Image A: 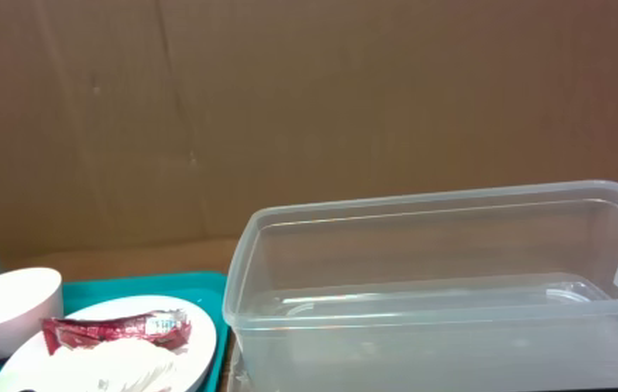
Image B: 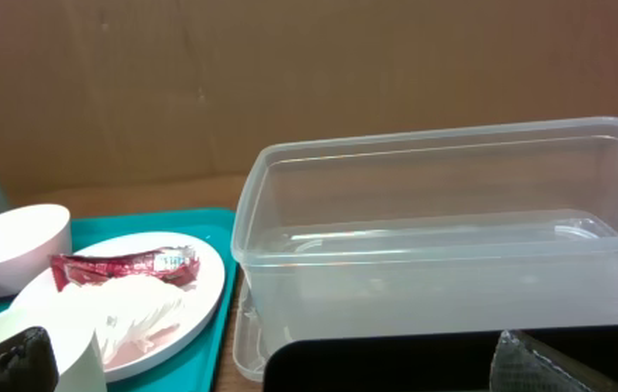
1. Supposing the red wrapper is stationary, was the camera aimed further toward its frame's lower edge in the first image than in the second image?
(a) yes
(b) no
(b)
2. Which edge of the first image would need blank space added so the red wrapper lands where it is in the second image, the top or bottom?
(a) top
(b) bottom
(b)
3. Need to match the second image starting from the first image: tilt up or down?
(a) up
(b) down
(b)
